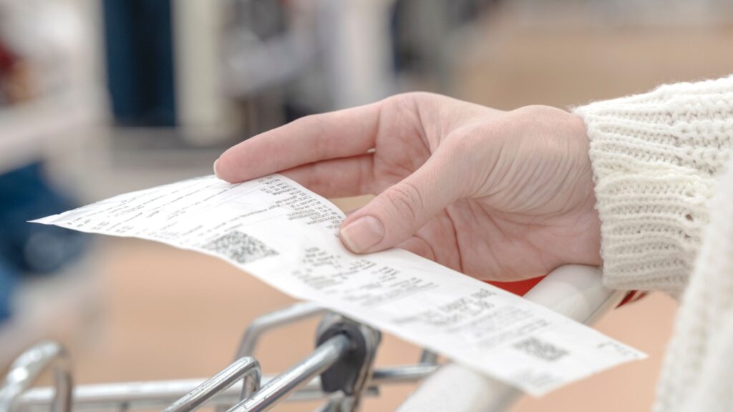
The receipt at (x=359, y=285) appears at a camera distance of 46 cm.
